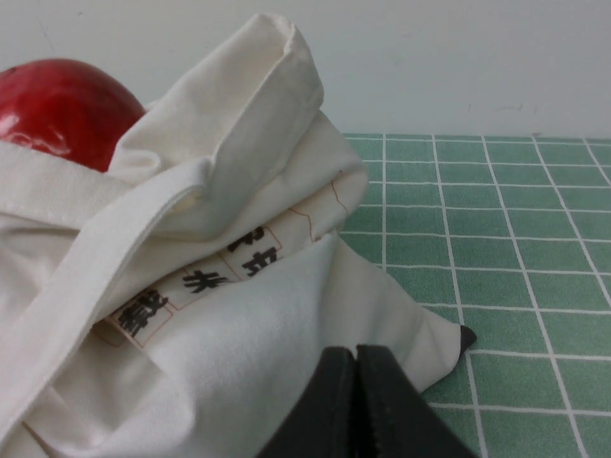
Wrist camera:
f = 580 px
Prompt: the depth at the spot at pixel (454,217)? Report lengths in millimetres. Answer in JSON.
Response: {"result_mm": 461}

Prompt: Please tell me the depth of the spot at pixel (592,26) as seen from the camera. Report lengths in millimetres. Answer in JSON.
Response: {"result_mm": 497}

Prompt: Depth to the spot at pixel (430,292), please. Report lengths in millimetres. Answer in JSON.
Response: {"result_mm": 390}

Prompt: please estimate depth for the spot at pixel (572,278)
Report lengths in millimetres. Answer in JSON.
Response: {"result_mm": 402}

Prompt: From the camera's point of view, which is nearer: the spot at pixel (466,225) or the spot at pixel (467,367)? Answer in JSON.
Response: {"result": "spot at pixel (467,367)"}

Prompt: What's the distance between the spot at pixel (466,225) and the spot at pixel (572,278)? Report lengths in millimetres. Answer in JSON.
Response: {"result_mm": 88}

